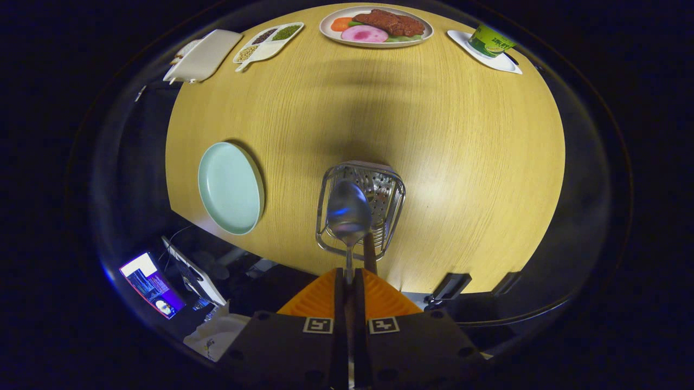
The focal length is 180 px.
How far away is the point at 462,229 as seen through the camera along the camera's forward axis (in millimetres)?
235

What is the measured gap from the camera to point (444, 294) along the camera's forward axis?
280mm

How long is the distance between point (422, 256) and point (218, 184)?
0.428 metres

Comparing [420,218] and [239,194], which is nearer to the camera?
[420,218]

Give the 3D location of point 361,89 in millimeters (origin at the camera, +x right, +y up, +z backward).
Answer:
(15, 184, -203)

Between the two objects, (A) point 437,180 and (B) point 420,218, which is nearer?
(A) point 437,180

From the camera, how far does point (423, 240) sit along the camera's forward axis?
25.5 centimetres

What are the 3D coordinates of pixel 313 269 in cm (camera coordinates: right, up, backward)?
(-7.8, -15.7, -33.2)

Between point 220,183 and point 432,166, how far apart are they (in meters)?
0.395

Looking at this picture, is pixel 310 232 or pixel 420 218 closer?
pixel 420 218

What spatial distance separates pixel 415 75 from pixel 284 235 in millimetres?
379

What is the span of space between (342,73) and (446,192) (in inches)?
10.01

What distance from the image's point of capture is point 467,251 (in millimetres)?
246

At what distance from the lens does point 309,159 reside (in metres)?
0.251

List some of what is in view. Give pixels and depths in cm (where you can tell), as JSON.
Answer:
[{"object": "lit screen", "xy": [152, 284]}, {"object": "white rectangular tray", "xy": [203, 55]}, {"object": "white saucer", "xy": [507, 64]}, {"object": "table", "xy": [461, 162], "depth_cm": 20.5}, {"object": "pale green plate", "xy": [229, 187], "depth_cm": 30.0}, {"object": "wire cutlery holder", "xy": [394, 211]}]

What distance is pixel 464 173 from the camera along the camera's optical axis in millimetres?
208

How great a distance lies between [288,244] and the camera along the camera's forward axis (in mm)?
318

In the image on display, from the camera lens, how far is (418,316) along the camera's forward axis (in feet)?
0.201
